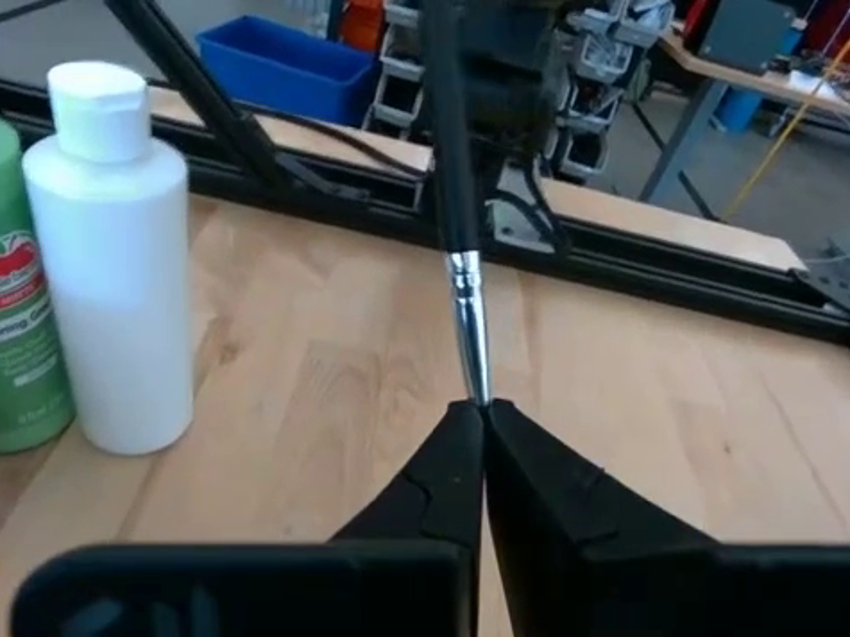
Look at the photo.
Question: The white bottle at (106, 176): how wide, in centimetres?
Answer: around 4.7 centimetres

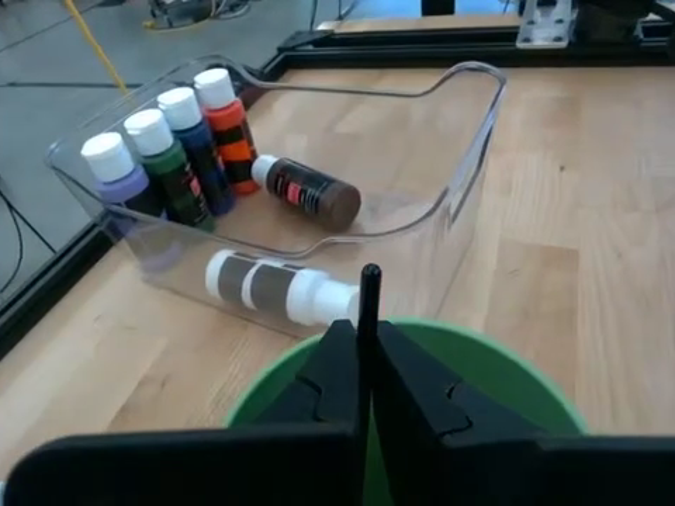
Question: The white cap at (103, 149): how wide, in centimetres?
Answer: around 2.5 centimetres

